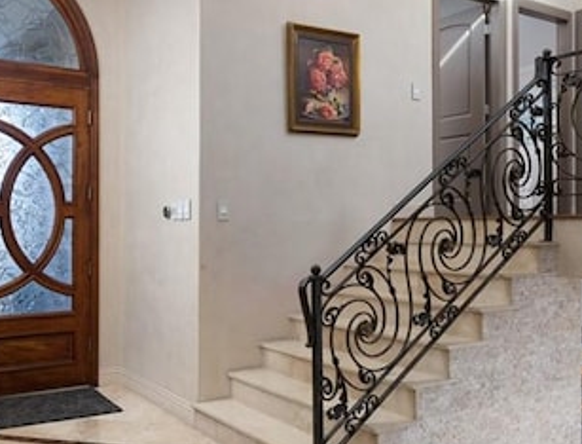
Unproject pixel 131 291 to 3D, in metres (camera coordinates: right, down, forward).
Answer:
(-1.27, 0.54, 5.20)

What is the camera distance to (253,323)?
4.45m

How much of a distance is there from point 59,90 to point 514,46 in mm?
3961

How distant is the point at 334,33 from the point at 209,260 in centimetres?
188

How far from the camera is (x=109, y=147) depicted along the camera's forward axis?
5.30 metres

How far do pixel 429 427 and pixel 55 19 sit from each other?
4.00 meters

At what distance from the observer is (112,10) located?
5302mm

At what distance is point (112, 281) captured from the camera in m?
5.34

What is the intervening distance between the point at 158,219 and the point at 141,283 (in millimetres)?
603

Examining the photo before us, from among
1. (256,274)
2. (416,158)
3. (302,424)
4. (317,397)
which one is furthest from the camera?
(416,158)

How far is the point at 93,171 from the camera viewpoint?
5.22 meters

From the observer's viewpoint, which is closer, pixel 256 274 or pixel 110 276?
pixel 256 274

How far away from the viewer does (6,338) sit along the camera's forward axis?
4868 millimetres

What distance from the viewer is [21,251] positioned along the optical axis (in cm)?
493

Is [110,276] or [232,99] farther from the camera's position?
[110,276]

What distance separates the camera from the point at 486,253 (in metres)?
4.26

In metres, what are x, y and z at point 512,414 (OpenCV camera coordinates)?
(1.34, 1.16, 4.20)

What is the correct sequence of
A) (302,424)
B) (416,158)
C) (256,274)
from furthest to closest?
(416,158) > (256,274) > (302,424)

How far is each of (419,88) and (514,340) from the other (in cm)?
215

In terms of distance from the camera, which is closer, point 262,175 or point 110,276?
point 262,175

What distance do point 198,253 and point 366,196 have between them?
1435 mm

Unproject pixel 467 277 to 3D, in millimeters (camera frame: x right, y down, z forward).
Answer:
(1068, 335, 4162)

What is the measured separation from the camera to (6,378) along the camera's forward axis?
16.0 feet
